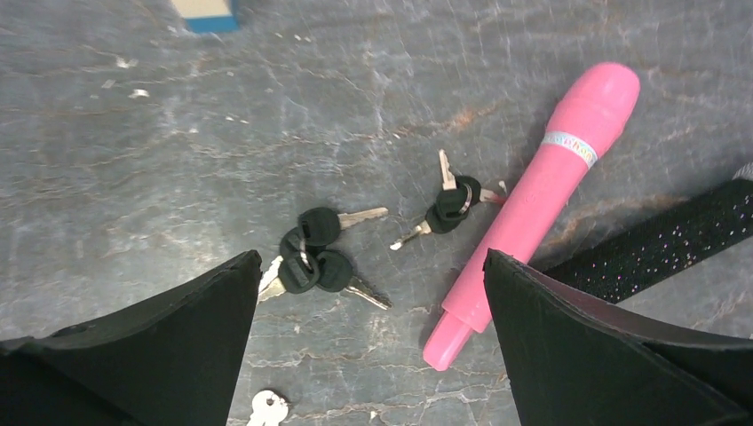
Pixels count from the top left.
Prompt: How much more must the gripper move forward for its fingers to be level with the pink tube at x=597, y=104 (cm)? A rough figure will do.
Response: 13 cm

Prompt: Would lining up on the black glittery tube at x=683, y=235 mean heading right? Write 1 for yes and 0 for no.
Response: 1

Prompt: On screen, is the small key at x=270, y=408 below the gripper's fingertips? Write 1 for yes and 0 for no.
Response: 1

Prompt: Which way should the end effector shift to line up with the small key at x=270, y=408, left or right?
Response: left

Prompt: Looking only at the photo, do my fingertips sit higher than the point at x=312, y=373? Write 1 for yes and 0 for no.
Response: 1

